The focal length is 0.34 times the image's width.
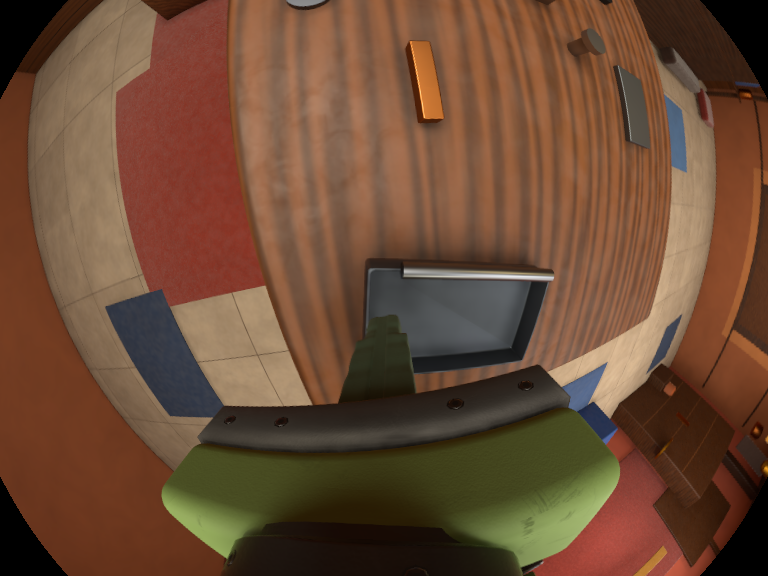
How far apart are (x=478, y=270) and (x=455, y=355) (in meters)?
0.139

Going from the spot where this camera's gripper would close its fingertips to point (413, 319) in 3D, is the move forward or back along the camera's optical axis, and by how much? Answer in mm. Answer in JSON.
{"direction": "forward", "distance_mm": 112}

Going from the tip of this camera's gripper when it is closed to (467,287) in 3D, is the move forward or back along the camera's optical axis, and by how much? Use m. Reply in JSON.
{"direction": "forward", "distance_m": 0.107}

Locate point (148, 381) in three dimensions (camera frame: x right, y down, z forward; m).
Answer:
(-1.552, 0.616, 1.113)

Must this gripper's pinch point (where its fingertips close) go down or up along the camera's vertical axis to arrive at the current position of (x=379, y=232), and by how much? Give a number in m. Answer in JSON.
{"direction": "up", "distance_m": 0.087}

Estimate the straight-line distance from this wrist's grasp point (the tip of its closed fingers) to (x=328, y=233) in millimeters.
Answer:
121

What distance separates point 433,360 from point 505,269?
0.145 metres

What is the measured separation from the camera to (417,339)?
30.7 centimetres

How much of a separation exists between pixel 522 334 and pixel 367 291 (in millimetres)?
229

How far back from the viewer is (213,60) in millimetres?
594

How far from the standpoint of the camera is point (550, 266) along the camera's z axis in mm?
303

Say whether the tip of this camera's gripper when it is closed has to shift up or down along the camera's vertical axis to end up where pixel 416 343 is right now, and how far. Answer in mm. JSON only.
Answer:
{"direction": "down", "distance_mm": 37}

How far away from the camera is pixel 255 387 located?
1.230 metres

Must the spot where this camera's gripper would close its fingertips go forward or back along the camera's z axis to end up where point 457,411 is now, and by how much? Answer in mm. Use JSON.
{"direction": "back", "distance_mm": 124}

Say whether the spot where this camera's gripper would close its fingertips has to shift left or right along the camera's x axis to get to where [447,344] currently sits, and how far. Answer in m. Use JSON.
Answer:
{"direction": "right", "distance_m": 0.080}

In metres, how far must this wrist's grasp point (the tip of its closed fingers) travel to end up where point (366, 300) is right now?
0.066

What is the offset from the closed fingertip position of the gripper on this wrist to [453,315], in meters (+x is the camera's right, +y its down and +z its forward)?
(0.082, 0.002, 0.119)

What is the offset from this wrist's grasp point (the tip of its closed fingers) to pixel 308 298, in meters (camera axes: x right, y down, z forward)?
(-0.083, -0.020, 0.088)

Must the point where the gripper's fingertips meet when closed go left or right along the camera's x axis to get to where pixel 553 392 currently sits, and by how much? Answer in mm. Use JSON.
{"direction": "right", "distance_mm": 43}

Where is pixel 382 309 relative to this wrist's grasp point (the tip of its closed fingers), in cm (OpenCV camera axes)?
(-0.3, -0.7, 10.1)
